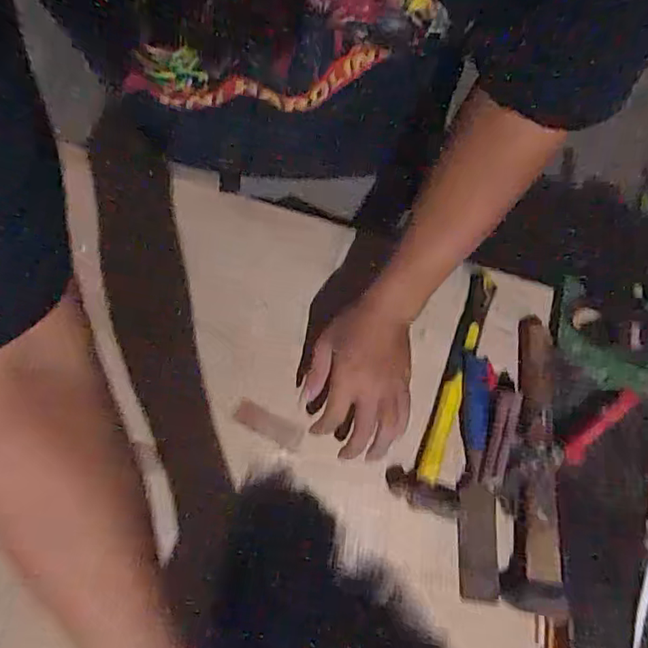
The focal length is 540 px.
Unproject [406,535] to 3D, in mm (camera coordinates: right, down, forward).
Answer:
(85, 220, 561)

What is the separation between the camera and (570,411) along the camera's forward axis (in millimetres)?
590

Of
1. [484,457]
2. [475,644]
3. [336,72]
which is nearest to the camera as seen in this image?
[336,72]

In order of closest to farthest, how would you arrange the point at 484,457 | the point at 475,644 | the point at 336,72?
the point at 336,72, the point at 475,644, the point at 484,457

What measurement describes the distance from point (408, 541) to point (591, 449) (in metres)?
0.214

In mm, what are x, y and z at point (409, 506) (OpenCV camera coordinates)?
(89, 189, 560)

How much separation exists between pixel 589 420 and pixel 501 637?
0.775 feet

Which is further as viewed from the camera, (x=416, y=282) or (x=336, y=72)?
(x=416, y=282)

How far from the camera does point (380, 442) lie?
53.1 cm

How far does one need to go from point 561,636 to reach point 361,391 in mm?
299

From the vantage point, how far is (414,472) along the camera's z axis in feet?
1.891

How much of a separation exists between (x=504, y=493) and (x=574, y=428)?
105 mm

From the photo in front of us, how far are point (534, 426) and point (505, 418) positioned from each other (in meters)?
0.031

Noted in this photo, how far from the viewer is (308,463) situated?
1.900 ft

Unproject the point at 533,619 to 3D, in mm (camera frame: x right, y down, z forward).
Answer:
(201, 285, 519)

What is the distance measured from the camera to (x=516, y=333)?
2.099 feet

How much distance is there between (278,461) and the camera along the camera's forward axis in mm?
575

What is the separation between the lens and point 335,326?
546 mm

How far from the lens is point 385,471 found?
0.580 m

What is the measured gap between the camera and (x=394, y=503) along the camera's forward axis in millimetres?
569

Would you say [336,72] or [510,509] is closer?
[336,72]

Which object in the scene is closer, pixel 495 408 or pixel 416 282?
pixel 416 282

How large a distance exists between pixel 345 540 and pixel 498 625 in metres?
0.165
